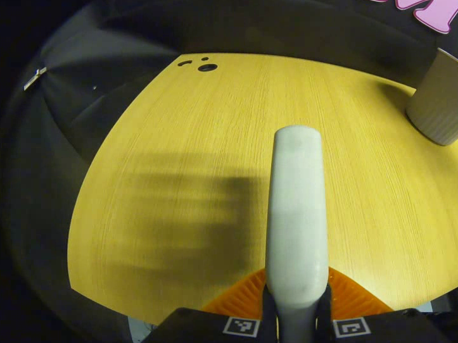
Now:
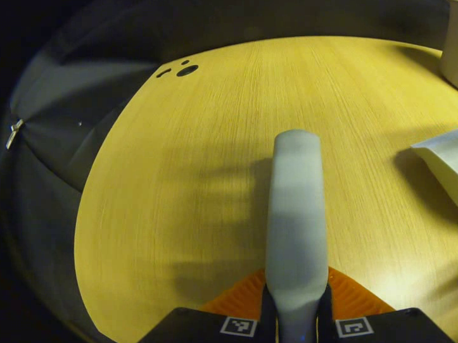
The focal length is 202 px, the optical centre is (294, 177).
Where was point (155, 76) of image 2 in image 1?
[176, 63]
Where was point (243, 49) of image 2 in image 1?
[255, 61]
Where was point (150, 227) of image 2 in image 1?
[174, 181]
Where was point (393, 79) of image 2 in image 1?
[363, 110]
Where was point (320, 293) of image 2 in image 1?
on the gripper
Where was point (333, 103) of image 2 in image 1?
[316, 121]
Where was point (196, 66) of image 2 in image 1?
[215, 65]
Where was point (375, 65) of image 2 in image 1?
[354, 97]
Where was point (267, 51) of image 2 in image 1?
[275, 68]
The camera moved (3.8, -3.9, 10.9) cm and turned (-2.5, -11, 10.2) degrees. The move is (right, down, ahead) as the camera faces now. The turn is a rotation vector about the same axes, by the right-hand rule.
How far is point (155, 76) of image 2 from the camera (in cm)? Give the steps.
Same point in image 1: (176, 63)
Lens distortion: too large to triangulate
Depth by eye ≈ 38.6 cm
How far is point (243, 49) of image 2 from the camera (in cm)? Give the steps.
Same point in image 1: (255, 61)
Lens distortion: too large to triangulate
Depth by eye ≈ 39.4 cm
